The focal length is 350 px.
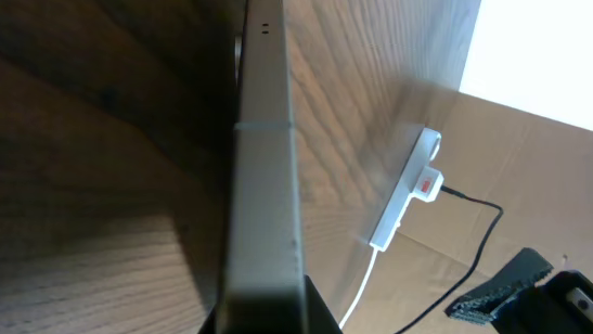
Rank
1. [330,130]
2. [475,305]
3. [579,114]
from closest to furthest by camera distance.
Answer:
1. [330,130]
2. [475,305]
3. [579,114]

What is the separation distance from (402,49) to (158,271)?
21.7 cm

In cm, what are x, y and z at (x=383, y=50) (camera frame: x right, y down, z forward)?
(5.0, -6.8, 20.8)

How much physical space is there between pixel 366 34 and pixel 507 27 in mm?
544

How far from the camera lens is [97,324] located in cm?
8.8

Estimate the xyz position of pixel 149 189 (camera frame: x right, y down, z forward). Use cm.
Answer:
(-3.6, 0.5, 8.5)

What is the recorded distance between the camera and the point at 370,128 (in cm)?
26.0

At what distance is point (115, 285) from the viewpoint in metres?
0.088

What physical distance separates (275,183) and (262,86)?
23 mm

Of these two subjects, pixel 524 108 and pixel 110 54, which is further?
pixel 524 108

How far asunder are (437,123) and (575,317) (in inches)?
22.12

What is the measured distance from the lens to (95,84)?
0.062 m

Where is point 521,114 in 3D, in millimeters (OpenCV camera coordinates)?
(559, -131, 897)

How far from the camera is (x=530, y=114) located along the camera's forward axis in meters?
0.889

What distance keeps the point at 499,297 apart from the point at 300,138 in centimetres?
18.7

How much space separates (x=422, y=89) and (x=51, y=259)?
39.9 cm

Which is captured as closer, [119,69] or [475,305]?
[119,69]

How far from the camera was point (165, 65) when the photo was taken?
7.4cm

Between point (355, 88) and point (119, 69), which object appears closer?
point (119, 69)

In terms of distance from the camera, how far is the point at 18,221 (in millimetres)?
59

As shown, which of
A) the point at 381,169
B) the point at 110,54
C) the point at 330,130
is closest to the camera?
the point at 110,54

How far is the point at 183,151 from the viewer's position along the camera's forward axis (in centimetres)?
9.1

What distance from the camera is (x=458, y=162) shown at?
36.78 inches
